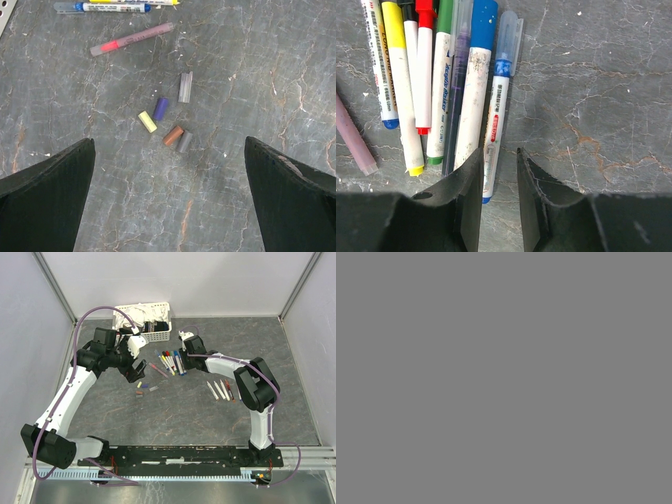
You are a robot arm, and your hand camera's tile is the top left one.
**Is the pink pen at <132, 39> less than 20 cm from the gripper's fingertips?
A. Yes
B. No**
B

